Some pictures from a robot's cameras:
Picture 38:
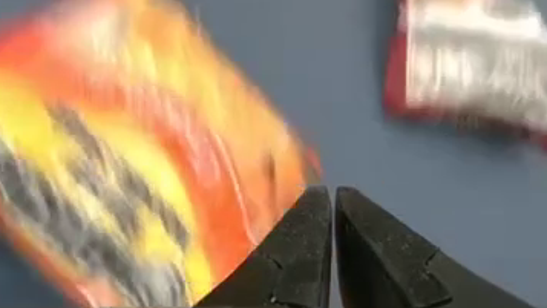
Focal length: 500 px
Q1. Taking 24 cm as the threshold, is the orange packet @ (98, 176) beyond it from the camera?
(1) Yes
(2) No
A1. 2

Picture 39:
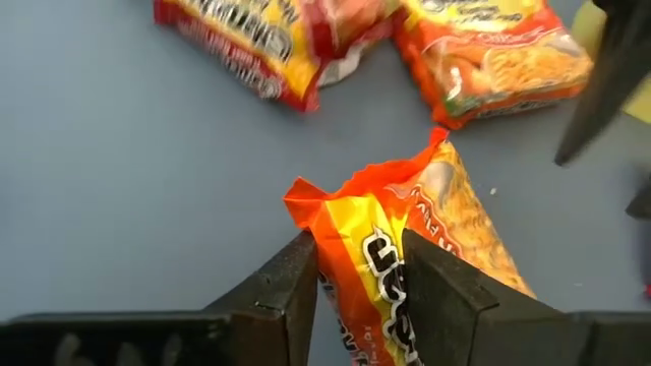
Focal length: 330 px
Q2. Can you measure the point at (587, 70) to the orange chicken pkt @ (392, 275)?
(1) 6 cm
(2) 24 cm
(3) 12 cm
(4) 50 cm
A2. 2

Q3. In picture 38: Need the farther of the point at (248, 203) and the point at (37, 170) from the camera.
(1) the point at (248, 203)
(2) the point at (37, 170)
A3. 1

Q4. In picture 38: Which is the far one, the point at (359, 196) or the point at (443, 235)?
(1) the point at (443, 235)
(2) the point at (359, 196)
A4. 1

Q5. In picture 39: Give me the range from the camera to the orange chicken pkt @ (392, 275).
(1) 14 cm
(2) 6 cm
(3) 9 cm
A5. 3

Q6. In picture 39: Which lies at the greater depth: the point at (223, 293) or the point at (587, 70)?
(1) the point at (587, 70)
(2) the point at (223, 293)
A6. 1

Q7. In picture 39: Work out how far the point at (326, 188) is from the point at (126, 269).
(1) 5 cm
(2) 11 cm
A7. 2

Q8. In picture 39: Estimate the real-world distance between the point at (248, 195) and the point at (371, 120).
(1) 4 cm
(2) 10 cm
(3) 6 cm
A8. 2

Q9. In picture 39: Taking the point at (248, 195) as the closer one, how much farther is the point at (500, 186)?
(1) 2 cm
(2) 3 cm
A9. 2

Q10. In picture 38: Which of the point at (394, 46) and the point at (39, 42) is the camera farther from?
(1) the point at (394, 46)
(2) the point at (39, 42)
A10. 1

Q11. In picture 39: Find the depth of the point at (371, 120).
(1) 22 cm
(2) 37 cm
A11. 1

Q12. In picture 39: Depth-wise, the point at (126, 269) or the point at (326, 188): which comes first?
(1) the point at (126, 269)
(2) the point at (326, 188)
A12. 1

